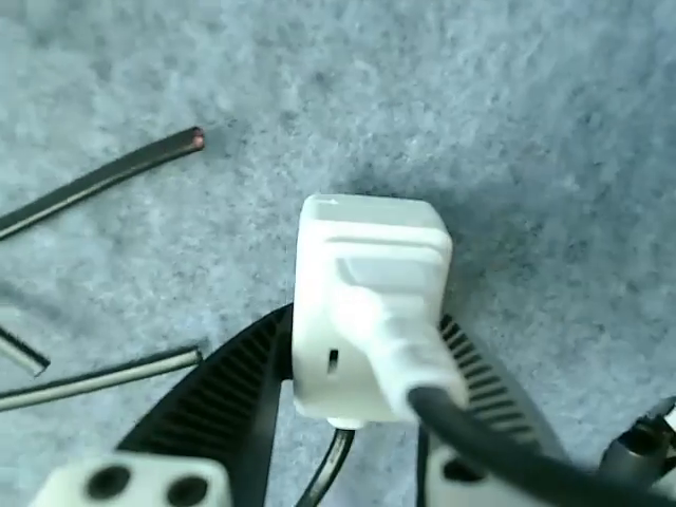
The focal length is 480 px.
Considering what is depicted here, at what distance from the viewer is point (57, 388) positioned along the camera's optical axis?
0.445 ft

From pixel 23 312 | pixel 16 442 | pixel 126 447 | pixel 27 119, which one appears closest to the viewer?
pixel 126 447

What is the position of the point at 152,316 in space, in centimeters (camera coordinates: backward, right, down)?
(-12.9, -5.0, 1.7)

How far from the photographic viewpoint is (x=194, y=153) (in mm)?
108

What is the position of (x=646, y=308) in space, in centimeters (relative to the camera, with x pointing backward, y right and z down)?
(-14.0, 9.1, 1.6)

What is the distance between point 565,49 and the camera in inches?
3.99

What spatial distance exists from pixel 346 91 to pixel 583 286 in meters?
0.086

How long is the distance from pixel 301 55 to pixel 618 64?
0.069m

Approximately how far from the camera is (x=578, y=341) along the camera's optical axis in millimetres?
145

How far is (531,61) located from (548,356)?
8.9 centimetres

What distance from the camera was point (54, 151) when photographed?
0.105 meters

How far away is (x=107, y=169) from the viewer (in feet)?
0.345

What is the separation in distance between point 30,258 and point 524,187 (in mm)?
123

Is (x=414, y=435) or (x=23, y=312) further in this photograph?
(x=414, y=435)

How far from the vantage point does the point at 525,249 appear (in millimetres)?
127

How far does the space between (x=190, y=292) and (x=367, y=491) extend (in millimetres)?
102

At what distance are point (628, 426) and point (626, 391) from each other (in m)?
0.019

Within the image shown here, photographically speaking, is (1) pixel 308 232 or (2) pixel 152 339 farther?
(2) pixel 152 339

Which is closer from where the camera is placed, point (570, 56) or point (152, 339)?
point (570, 56)

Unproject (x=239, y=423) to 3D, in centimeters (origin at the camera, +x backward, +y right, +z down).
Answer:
(-8.9, -1.8, 3.1)

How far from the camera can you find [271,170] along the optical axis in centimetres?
11.1

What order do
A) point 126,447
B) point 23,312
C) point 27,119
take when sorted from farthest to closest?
point 23,312, point 27,119, point 126,447

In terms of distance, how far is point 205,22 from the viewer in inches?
3.70
